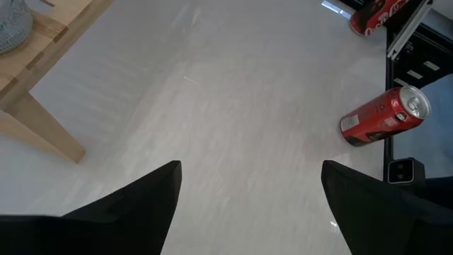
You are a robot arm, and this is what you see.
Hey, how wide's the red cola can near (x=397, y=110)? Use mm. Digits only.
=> 62
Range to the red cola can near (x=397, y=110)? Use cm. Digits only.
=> 32.2
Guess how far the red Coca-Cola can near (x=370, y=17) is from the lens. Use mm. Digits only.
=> 510
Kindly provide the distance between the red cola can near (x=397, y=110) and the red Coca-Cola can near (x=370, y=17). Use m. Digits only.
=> 0.304
